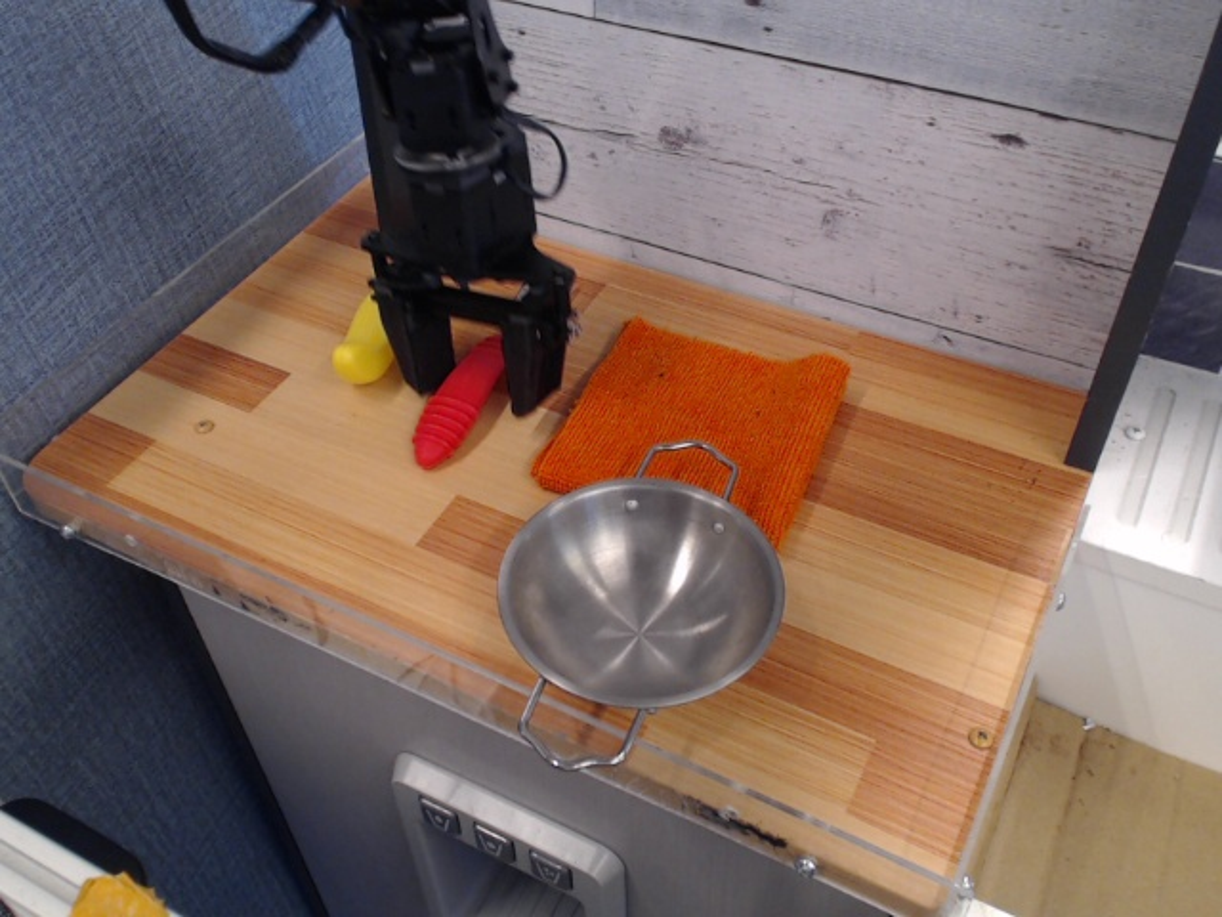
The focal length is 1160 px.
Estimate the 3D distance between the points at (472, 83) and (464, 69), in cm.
1.0
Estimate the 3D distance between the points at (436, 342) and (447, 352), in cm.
1.0
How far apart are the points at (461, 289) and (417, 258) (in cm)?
2.4
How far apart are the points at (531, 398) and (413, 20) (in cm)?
15.2
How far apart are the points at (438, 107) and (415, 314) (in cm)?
9.9
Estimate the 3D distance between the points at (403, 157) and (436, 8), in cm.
6.6
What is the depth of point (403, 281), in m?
0.489
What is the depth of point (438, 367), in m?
0.518
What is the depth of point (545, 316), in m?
0.459
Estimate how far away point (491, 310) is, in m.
0.472
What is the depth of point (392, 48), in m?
0.438
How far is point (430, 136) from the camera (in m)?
0.431
